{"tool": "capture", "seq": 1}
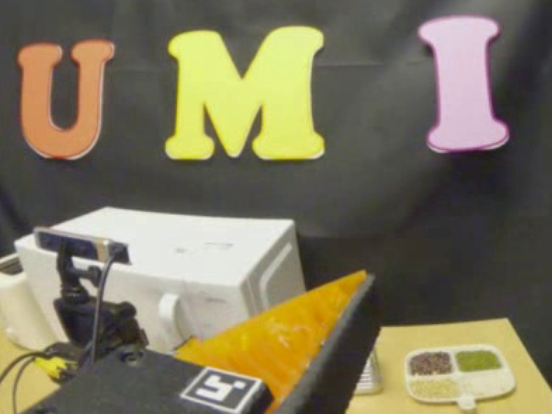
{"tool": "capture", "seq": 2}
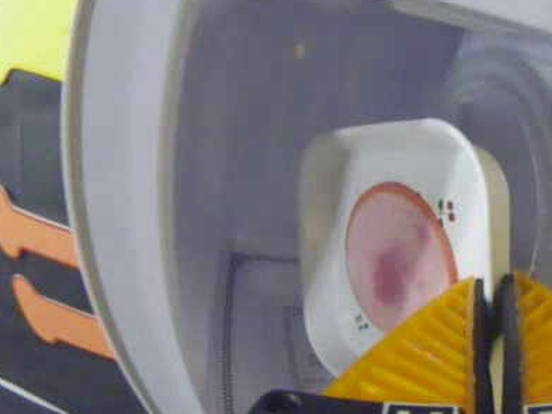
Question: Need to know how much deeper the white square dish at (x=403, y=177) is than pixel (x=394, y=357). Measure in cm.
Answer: 7

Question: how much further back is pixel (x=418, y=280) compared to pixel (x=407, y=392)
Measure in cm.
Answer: 8

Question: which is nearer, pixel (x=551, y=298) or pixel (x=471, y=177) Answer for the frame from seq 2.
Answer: pixel (x=551, y=298)

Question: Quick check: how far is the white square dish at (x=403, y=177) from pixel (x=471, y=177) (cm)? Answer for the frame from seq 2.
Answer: 4

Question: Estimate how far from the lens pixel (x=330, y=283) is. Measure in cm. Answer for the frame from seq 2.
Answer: 24

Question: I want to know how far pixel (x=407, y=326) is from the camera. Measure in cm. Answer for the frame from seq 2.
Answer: 12

